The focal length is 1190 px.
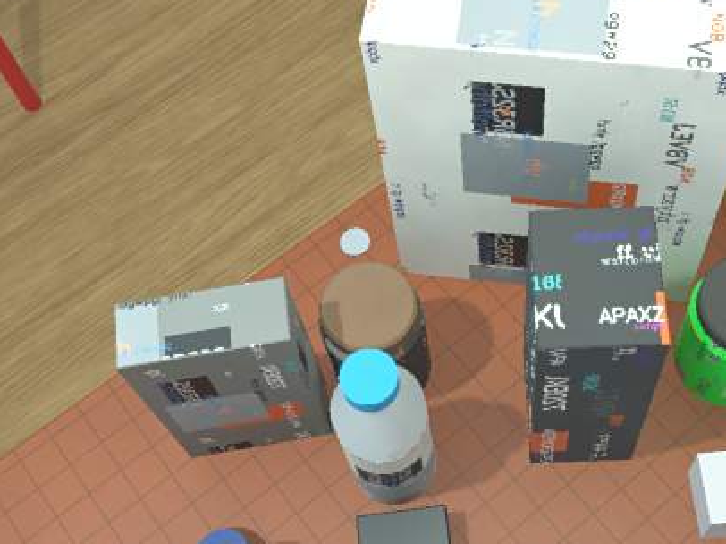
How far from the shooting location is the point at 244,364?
0.642 metres

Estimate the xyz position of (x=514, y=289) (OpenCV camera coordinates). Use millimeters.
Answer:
(102, 12, 798)

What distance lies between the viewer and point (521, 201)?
0.689 metres

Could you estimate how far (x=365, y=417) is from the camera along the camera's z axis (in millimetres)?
625

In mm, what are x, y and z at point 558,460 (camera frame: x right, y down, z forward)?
(122, 117, 742)

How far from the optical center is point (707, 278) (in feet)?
2.224

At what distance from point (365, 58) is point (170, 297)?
0.166m

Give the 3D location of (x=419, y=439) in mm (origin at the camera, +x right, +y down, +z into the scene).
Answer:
(31, 92, 661)

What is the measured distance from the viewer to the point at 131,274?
5.475 ft

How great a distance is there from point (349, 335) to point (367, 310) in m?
0.018

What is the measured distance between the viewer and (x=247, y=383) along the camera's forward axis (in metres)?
0.669

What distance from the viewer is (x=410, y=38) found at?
0.563m

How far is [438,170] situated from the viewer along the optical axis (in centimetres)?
67.2

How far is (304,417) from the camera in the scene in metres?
0.735
